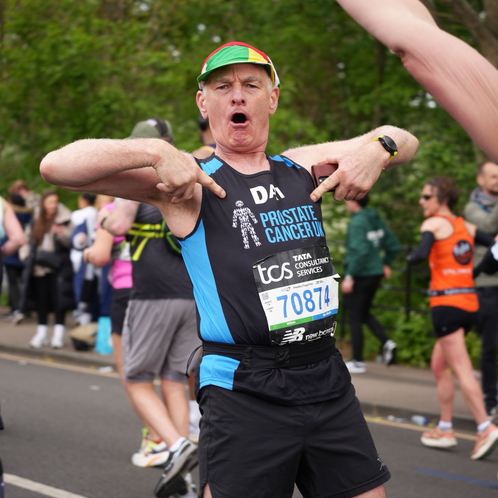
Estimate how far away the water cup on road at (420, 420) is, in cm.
715.6
